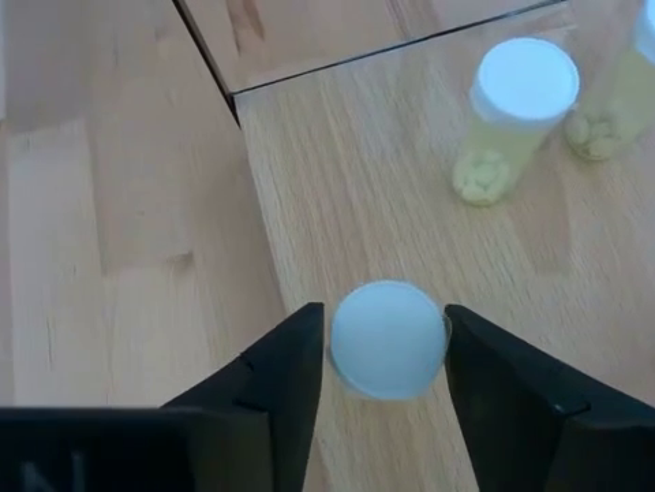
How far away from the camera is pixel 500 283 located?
0.159 m

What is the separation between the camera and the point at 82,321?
220 millimetres

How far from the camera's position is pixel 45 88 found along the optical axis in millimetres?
273

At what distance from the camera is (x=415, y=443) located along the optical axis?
14.5 cm

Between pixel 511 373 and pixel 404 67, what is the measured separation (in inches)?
6.32

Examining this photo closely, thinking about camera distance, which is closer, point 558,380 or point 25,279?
point 558,380

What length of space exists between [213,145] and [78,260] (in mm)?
92

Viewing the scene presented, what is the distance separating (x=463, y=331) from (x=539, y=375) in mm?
22

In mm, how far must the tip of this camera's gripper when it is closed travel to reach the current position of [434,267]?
62

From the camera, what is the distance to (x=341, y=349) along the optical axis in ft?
0.328

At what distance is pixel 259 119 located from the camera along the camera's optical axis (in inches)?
7.59

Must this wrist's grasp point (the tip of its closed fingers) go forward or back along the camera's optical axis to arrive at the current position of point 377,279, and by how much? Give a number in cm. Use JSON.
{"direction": "forward", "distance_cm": 5.6}

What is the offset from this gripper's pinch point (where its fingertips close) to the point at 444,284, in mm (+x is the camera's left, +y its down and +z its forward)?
(-29, -6, 53)

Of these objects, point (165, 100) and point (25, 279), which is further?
point (165, 100)

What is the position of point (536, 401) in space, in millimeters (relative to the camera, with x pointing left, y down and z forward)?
(-30, 22, 61)

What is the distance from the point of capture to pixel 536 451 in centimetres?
6.1

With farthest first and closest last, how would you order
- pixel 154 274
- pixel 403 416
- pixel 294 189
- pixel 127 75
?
pixel 127 75 > pixel 154 274 > pixel 294 189 > pixel 403 416

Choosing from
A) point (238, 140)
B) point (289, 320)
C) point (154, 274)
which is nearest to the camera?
point (289, 320)

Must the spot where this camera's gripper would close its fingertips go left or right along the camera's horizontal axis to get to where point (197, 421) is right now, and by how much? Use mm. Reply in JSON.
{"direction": "left", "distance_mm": 26}

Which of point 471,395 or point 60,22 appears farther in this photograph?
point 60,22

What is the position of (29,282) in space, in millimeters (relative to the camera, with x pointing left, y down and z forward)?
(152, 19, 230)

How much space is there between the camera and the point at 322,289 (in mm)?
166

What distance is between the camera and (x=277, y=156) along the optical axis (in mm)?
186

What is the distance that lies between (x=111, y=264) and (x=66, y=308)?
30mm

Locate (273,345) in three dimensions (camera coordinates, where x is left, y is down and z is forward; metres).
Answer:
(0.010, 0.018, 0.081)

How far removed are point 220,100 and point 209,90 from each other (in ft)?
0.033

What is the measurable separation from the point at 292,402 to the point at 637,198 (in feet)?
0.528
